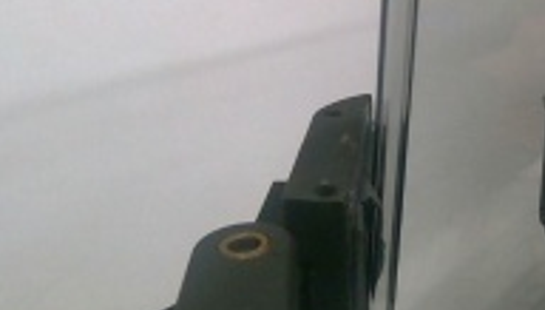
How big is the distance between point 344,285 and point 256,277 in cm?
1.6

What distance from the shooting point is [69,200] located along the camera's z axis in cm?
20.2

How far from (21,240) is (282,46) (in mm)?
138

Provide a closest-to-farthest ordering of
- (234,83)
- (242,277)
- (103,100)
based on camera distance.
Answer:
(242,277), (103,100), (234,83)

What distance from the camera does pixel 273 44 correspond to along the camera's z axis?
28.1 cm

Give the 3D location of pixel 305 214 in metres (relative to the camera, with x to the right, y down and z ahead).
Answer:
(0.004, 0.007, 0.078)

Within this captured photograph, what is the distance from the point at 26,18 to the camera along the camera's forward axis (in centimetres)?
25.0

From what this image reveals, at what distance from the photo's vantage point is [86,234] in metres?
0.197

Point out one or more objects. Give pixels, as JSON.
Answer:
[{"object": "lid", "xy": [535, 12]}]

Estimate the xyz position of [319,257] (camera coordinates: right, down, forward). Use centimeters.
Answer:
(0.6, 1.3, 7.9)

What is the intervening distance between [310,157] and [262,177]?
139 mm

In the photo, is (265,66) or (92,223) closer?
(92,223)

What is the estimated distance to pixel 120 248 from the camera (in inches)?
7.71

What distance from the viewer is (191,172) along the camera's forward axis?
222 millimetres

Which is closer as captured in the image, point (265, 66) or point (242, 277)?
point (242, 277)

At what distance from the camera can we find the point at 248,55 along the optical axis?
0.889 ft

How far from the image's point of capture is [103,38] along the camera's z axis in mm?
254

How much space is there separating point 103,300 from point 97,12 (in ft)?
0.416
